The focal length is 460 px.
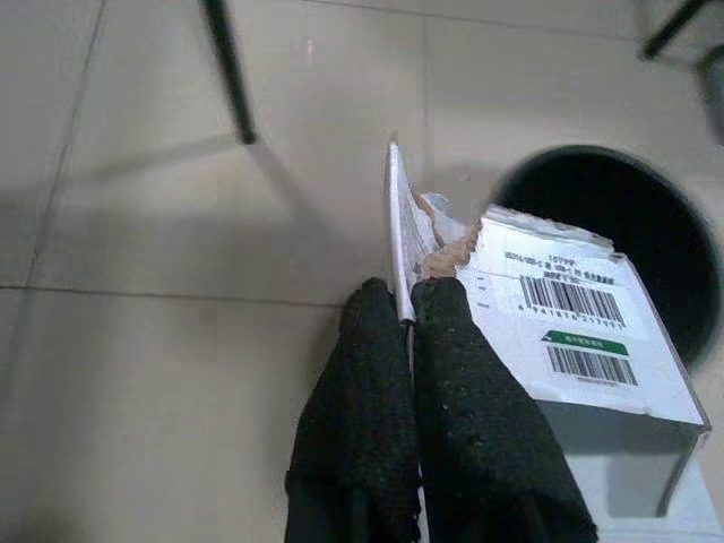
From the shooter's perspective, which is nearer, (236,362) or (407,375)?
(407,375)

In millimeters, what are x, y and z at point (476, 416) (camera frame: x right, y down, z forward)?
(15, 19, 59)

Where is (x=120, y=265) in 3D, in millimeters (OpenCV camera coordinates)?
(-328, -6, 610)

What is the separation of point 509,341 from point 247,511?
1.740 ft

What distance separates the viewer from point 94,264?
0.607m

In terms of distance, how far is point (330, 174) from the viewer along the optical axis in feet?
2.234

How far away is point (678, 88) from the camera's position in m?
0.821

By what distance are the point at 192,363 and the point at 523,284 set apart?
0.528 metres

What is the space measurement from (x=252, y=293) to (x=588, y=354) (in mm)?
533

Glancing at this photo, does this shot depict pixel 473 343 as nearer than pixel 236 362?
Yes

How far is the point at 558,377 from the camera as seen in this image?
0.403 feet

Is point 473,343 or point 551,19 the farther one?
point 551,19

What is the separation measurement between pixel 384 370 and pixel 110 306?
2.060ft

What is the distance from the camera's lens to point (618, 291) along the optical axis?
0.161 m

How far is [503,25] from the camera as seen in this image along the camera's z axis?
810 millimetres

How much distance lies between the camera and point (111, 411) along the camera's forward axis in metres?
0.560

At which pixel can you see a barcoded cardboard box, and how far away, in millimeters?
(576, 338), 136 millimeters

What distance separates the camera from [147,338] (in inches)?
23.16
